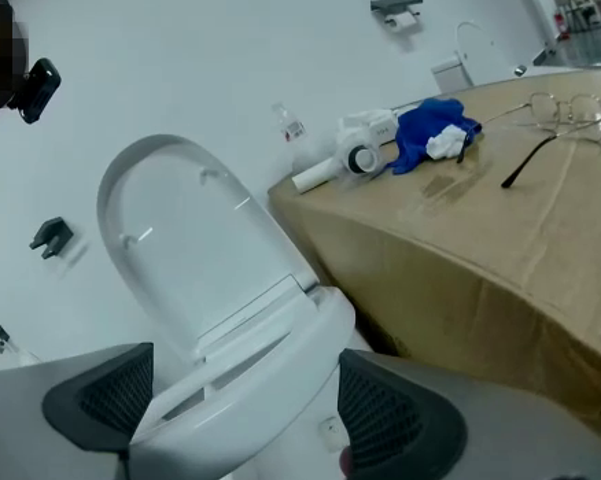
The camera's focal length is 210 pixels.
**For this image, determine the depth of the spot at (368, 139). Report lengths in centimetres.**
33.9

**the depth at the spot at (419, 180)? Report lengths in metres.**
0.248

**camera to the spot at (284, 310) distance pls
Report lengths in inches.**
18.4

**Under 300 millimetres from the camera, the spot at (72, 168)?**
Nope.

